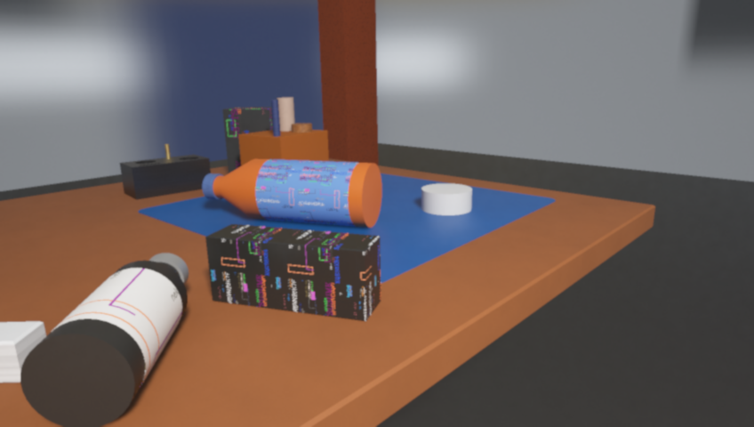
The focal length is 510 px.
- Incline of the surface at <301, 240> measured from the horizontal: 1 degree
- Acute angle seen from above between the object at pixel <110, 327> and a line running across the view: 84 degrees
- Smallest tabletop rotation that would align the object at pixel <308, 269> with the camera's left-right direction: 18 degrees
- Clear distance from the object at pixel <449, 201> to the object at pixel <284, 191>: 5.7 centimetres
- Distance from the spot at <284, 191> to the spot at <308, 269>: 20.9 centimetres
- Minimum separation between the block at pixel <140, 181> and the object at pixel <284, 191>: 14.4 centimetres
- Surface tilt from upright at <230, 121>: 0 degrees
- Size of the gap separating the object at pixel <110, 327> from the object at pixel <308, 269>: 1.4 centimetres
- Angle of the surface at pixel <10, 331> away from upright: 90 degrees
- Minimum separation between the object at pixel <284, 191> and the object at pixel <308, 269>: 14.3 centimetres
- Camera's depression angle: 15 degrees
